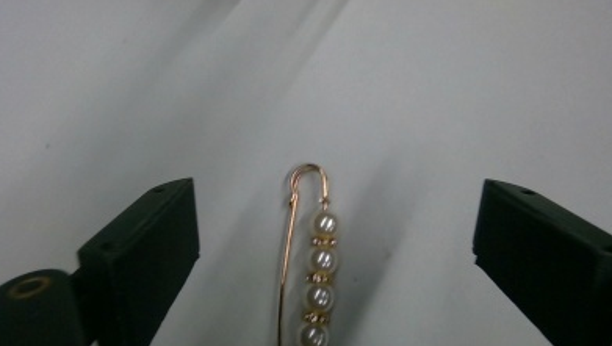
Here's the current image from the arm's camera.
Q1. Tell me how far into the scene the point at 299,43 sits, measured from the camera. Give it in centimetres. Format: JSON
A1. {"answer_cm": 15.8}

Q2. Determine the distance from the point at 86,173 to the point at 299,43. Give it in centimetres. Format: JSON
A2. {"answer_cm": 10.5}

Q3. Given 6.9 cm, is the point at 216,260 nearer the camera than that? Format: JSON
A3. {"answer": false}

